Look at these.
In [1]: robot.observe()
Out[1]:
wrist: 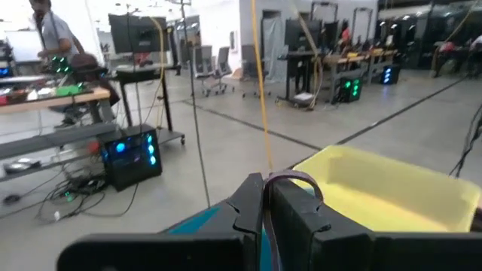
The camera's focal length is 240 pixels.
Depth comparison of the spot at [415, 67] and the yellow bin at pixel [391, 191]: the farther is the spot at [415, 67].
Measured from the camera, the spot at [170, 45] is 262 centimetres away.
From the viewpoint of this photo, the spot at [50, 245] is 161 centimetres away.
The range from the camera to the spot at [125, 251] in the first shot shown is 3 centimetres.
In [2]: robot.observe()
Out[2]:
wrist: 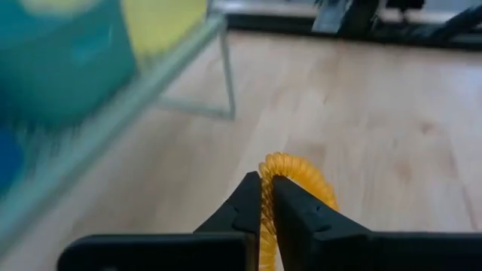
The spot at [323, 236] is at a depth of 6 centimetres.
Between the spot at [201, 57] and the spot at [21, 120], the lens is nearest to the spot at [21, 120].
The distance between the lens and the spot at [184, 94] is 40 centimetres.
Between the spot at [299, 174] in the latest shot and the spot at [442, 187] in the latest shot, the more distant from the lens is the spot at [442, 187] in the latest shot.
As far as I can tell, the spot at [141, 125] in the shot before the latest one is 237 centimetres from the camera.
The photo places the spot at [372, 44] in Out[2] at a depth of 46 centimetres.
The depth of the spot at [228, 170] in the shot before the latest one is 242 centimetres.
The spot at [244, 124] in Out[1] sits 364 centimetres from the camera.
